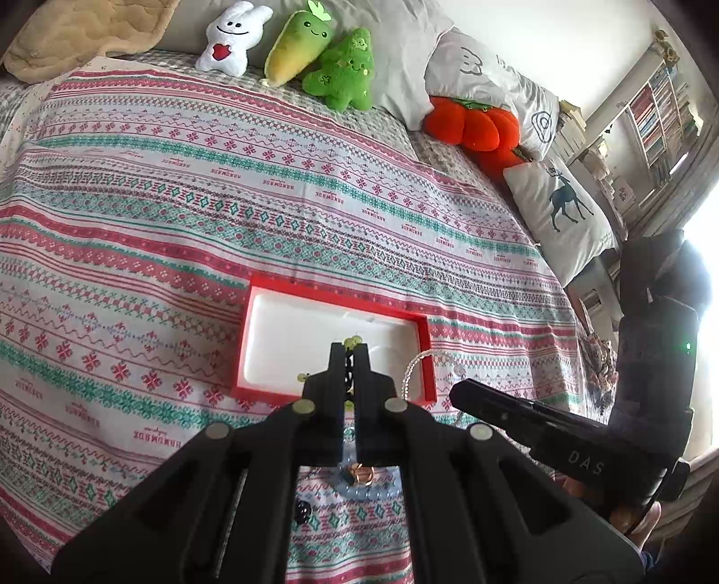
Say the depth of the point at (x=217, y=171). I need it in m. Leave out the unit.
0.299
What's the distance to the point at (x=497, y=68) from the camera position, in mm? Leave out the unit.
644
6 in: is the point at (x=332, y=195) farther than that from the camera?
Yes
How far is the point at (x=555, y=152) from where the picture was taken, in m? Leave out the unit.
0.859
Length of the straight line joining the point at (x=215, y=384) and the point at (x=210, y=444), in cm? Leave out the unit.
16.6
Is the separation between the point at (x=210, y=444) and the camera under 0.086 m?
Yes
